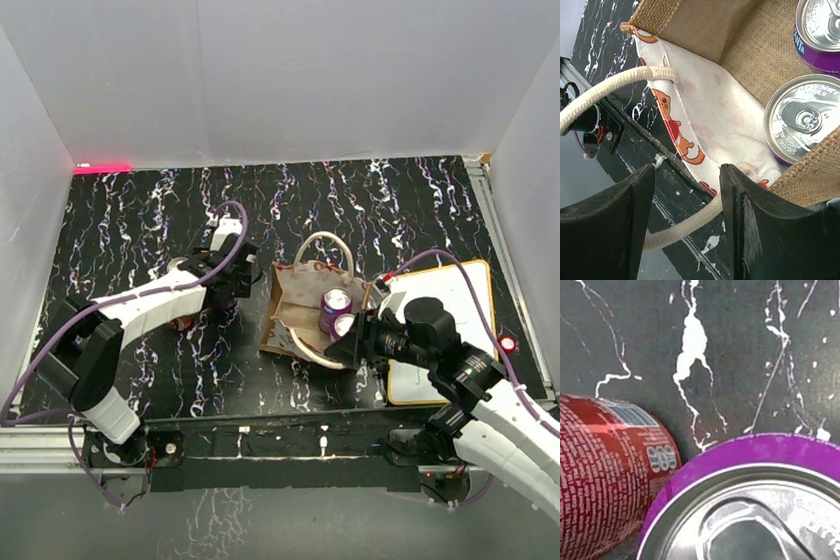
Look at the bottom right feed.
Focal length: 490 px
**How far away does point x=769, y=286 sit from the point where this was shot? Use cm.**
That's 20.8 cm.

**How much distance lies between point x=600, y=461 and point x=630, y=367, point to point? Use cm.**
Approximately 8.3 cm.

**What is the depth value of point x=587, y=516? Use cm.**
It's roughly 14.0 cm from the lens.

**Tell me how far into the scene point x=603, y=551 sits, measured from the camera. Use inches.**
Around 6.2 in.

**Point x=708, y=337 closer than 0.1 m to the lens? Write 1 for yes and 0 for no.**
0

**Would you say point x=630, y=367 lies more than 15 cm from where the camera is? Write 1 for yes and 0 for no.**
1

